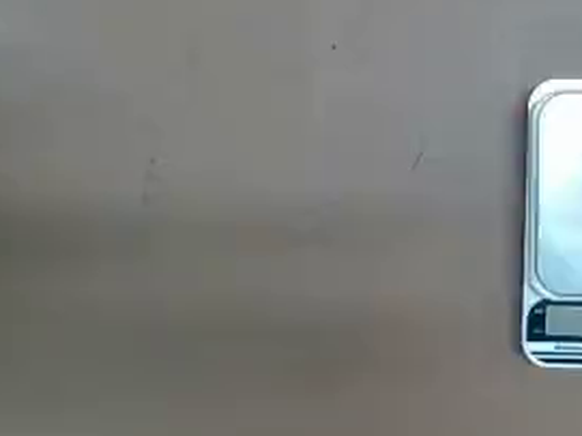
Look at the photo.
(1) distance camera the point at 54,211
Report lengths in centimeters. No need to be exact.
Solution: 64
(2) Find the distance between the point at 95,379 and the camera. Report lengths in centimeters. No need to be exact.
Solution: 65
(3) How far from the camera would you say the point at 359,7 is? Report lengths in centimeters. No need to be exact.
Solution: 58
